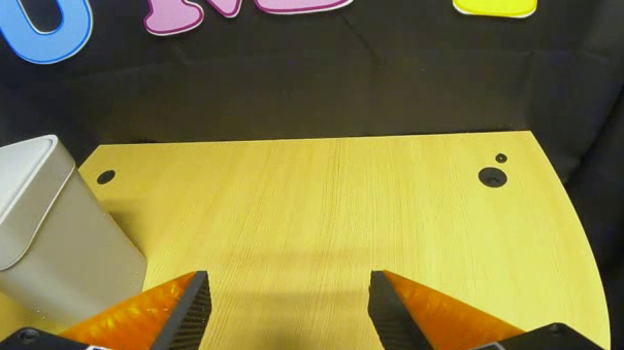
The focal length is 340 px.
Q1. Could you estimate how far the bin located at column 48, row 238 is from the camera?
(A) 14.3 cm (B) 29.3 cm (C) 3.4 cm (D) 7.0 cm
A1. (B)

Q2. nearer the camera? the surface at column 408, row 240 or the surface at column 204, row 135
(A) the surface at column 408, row 240 (B) the surface at column 204, row 135
A2. (A)

Q3. From the camera's point of view, which is nearer: the surface at column 387, row 251 or the surface at column 472, row 162?
(A) the surface at column 387, row 251 (B) the surface at column 472, row 162
A3. (A)

Q4. Depth estimate for the counter located at column 332, row 233, please.
(A) 79.8 cm (B) 35.4 cm (C) 119.8 cm (D) 53.2 cm
A4. (D)

Q5. Please tell me the depth of the surface at column 445, row 146 as seen from the camera.
(A) 146.3 cm (B) 97.2 cm (C) 64.6 cm
A5. (C)

